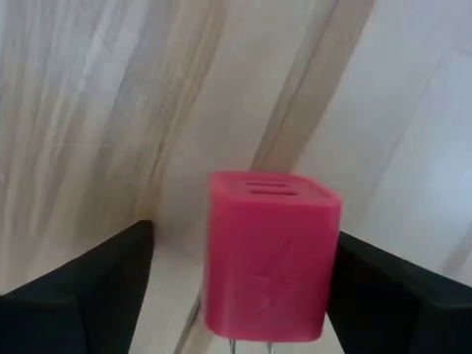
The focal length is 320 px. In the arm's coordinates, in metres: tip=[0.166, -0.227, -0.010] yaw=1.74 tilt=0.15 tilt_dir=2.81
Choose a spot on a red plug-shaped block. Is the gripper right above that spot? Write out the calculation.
Red plug-shaped block: pixel (271, 258)
Going straight down, the gripper lands at: (230, 235)
Error right in the image ≈ 0.005 m
Error up in the image ≈ 0.006 m (as if seen from straight overhead; perspective puts the point's pixel below the landing spot)
Image right, in the arm's axes = (cos(yaw), sin(yaw)) = (cos(1.74), sin(1.74)) = (-0.168, 0.986)
Image up, in the arm's axes = (-sin(yaw), cos(yaw)) = (-0.986, -0.168)
Move = error right × image right + error up × image up = 0.005 × (-0.168, 0.986) + 0.006 × (-0.986, -0.168) = (-0.007, 0.004) m
Target = tip + move = (0.166, -0.227) + (-0.007, 0.004) = (0.159, -0.223) m
Length of the move = √((-0.007)² + 0.004²) = 0.008 m
Lined up (within 0.02 m)? 0.008 < 0.02, so yes
